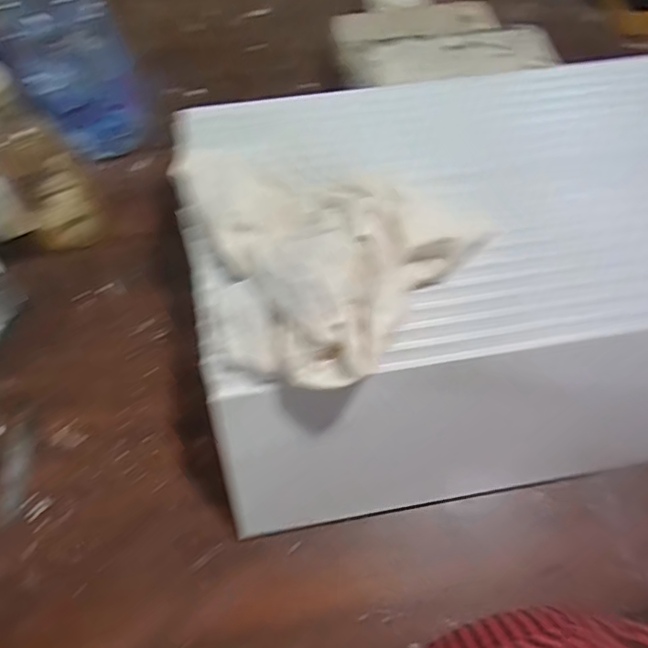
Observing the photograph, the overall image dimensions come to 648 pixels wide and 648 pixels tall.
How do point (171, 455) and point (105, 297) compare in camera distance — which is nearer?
point (171, 455)

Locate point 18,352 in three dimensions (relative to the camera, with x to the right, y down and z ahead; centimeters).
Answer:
(-31.1, 2.9, 55.0)

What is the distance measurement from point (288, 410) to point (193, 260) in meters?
0.16

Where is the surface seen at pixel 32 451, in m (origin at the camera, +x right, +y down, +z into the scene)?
(-0.278, 0.122, 0.514)

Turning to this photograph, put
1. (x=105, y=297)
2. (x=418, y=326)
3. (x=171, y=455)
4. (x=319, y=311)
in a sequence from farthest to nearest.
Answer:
(x=105, y=297), (x=171, y=455), (x=418, y=326), (x=319, y=311)

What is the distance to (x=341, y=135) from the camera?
0.53 metres

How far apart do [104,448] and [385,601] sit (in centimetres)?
29.3

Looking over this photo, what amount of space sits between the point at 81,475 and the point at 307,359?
0.26 metres

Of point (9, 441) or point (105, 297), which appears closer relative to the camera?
point (9, 441)

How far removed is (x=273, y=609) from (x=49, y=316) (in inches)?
14.52

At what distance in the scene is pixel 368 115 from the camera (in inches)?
20.55

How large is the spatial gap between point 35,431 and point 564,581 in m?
0.51

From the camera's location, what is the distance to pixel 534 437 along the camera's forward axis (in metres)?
0.50

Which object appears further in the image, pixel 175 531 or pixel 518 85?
pixel 518 85

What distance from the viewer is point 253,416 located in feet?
1.42

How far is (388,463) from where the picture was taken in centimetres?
47.9

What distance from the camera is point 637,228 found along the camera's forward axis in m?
0.53

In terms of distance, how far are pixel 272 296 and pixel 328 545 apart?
228mm

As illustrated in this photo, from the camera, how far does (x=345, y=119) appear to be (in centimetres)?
52.3

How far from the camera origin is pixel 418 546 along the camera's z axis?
49.0cm

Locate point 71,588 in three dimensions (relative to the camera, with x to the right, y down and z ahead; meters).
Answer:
(-0.216, 0.227, 0.462)

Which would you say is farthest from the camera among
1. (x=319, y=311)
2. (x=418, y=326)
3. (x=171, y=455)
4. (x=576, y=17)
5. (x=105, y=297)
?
(x=576, y=17)

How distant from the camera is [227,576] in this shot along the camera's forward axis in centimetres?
47.1
